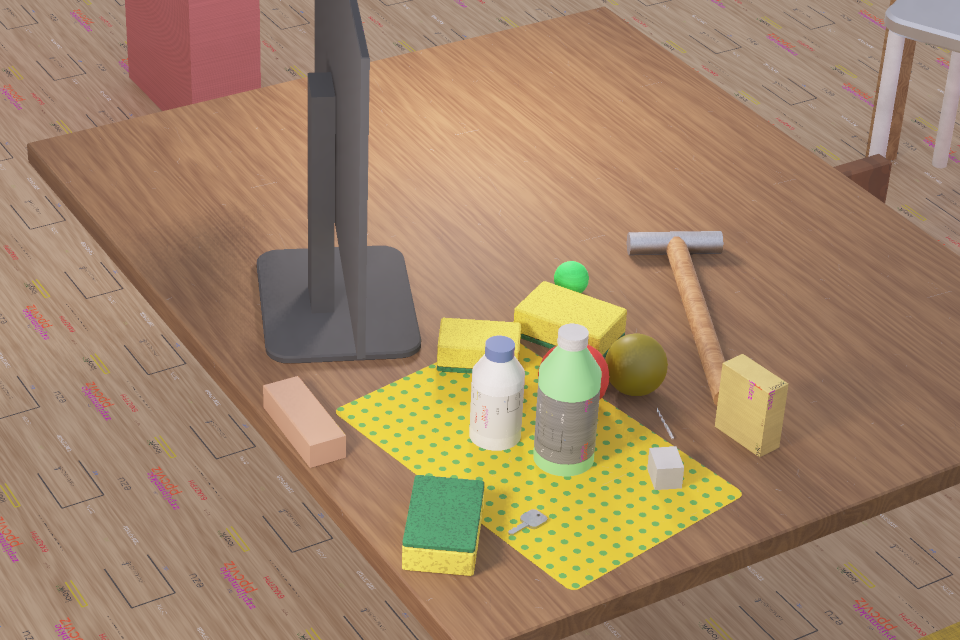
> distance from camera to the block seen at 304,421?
222 cm.
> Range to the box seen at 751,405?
224 cm.
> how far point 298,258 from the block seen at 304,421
34 cm.
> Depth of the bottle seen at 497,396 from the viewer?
221 cm.
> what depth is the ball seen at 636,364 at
229 cm.
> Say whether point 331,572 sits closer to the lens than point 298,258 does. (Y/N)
N.
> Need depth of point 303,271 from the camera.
249 cm.
